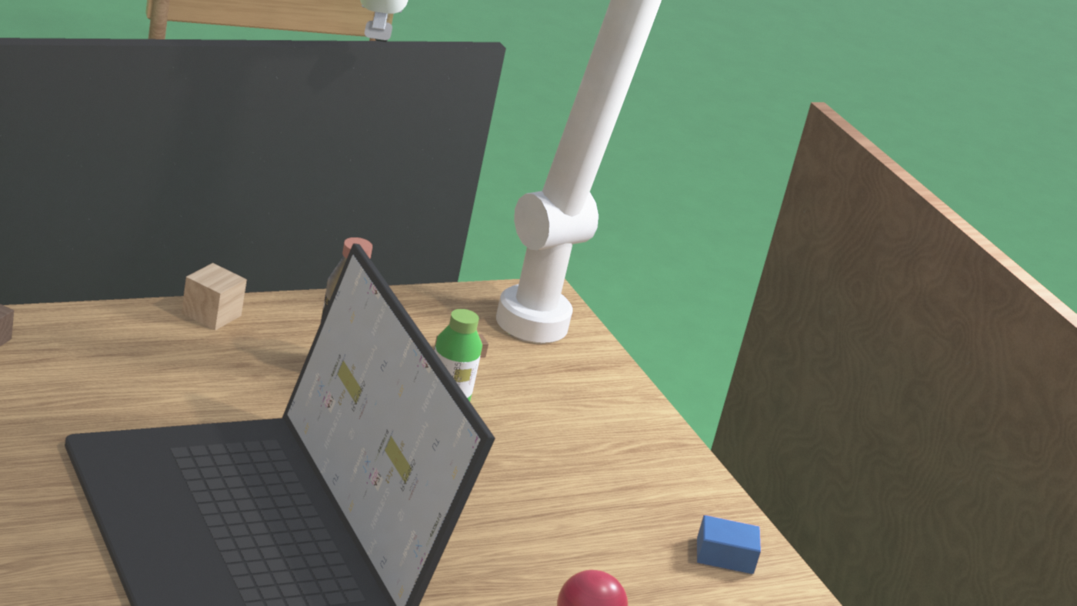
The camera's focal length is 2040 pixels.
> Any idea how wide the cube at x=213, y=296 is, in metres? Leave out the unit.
0.07
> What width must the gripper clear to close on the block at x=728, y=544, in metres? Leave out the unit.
0.06
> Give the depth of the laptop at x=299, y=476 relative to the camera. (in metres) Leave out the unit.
2.03
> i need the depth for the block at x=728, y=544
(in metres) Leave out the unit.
2.05
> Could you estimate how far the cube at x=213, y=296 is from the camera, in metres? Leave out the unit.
2.25
